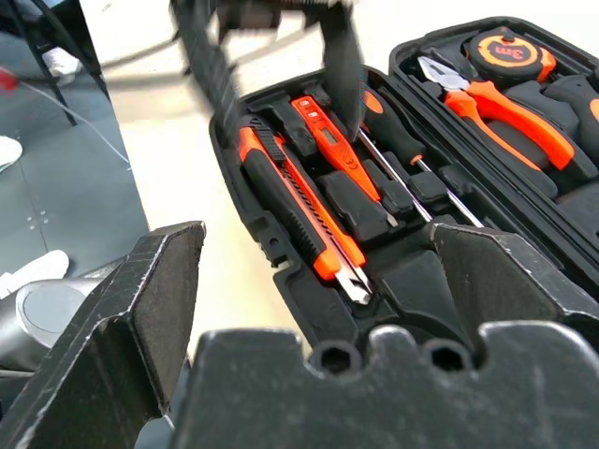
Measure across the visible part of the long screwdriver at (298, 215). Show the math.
Physical span ≈ 2.7 cm
Edges: (284, 226), (320, 200)
Span in the image = sqrt((320 - 284)^2 + (226 - 200)^2) = 44 px
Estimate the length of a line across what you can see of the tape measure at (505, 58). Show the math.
Physical span ≈ 6.3 cm
Edges: (472, 40), (543, 80)
Span in the image = sqrt((543 - 472)^2 + (80 - 40)^2) = 81 px
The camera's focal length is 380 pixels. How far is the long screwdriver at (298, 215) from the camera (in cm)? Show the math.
Depth = focal length * physical span / span in the image = 380 * 2.7 / 44 = 23.3 cm
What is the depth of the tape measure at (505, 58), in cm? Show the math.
Depth = focal length * physical span / span in the image = 380 * 6.3 / 81 = 29.6 cm
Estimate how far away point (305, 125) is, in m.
0.265
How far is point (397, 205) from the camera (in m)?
0.221
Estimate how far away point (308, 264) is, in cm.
20.6
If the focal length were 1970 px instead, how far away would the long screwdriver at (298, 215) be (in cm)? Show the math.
Depth = focal length * physical span / span in the image = 1970 * 2.7 / 44 = 120.9 cm
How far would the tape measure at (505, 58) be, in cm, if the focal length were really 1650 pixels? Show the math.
Depth = focal length * physical span / span in the image = 1650 * 6.3 / 81 = 128.3 cm
